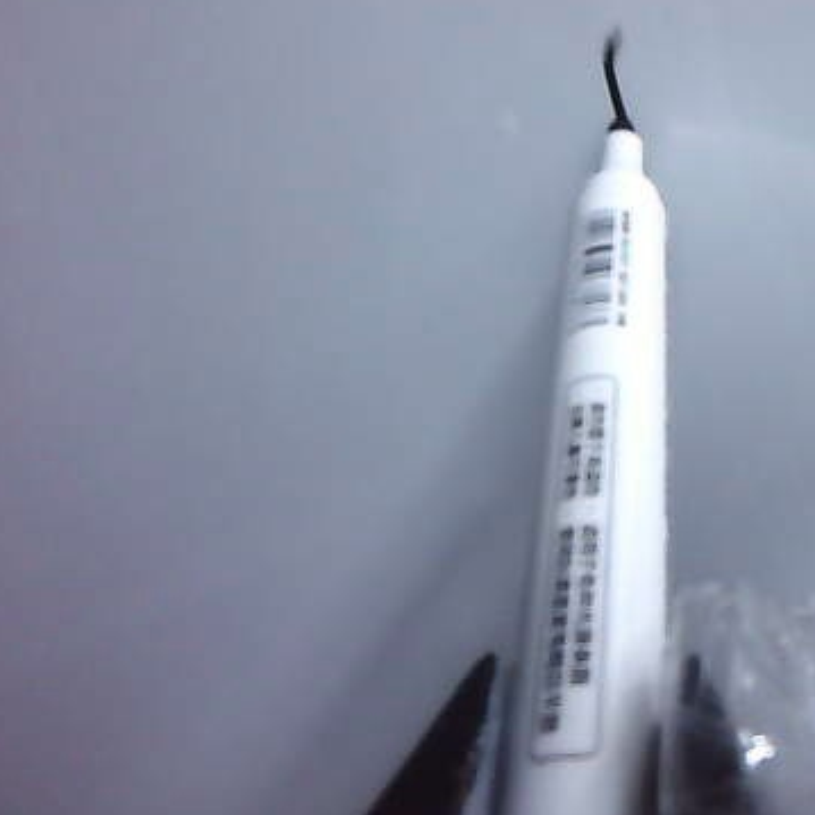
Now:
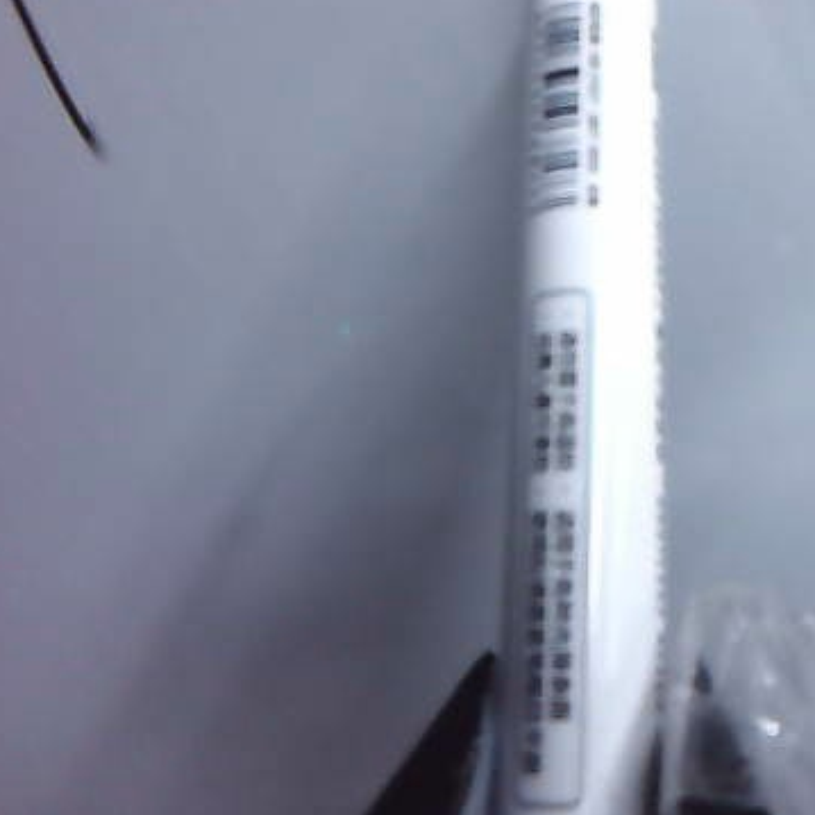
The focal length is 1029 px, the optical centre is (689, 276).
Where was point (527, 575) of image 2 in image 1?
moved
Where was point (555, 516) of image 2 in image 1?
moved
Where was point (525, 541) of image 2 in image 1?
moved
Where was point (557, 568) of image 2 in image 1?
moved
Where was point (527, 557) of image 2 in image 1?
moved
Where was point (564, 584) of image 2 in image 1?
moved
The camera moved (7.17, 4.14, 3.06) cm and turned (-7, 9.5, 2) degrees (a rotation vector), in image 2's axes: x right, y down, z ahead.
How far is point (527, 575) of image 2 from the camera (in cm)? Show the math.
In image 1: it moved, so can't triangulate
Depth ~ 12.9 cm
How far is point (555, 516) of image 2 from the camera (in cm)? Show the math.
In image 1: it moved, so can't triangulate
Depth ~ 13.2 cm
